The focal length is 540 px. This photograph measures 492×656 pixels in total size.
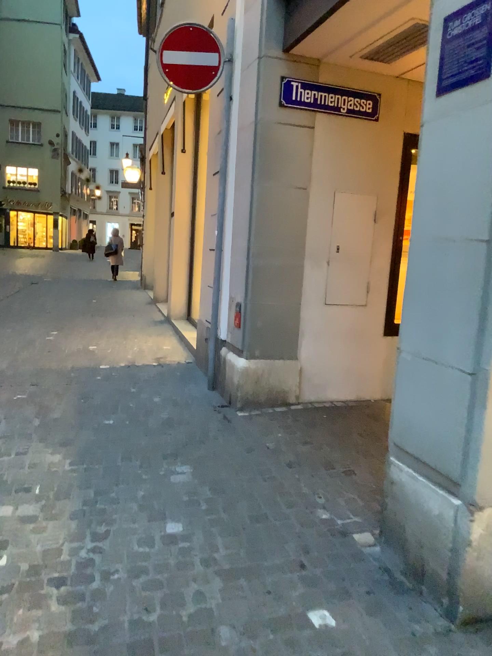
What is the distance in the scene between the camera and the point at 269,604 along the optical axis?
1974 mm

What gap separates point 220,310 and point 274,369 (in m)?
0.82

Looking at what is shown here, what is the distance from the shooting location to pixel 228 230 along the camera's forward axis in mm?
4547

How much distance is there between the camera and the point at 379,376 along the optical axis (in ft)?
15.2

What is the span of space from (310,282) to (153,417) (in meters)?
1.59

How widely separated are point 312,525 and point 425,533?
25.0 inches

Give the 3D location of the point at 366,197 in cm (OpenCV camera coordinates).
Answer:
(98, -99, 438)

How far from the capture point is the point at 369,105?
426cm

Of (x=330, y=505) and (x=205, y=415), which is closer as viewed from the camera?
(x=330, y=505)

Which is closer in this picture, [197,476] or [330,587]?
[330,587]

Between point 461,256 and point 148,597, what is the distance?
165 centimetres

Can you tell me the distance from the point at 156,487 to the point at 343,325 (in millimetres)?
2210

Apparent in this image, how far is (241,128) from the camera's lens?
409 centimetres

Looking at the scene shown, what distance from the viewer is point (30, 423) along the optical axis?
379cm

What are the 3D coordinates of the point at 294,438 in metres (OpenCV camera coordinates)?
(0.33, 0.79, 3.66)

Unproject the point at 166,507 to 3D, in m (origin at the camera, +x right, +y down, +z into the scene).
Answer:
(-0.38, 0.91, 2.65)

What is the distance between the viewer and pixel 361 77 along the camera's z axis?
165 inches

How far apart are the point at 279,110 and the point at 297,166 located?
1.41ft

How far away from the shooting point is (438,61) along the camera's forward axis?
1979mm

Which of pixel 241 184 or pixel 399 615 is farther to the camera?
pixel 241 184

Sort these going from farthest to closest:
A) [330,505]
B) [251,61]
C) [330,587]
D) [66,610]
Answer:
[251,61] > [330,505] > [330,587] > [66,610]

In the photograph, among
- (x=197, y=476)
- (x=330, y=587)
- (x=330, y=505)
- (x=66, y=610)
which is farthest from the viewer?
(x=197, y=476)

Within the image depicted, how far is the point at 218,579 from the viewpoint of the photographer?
210 cm
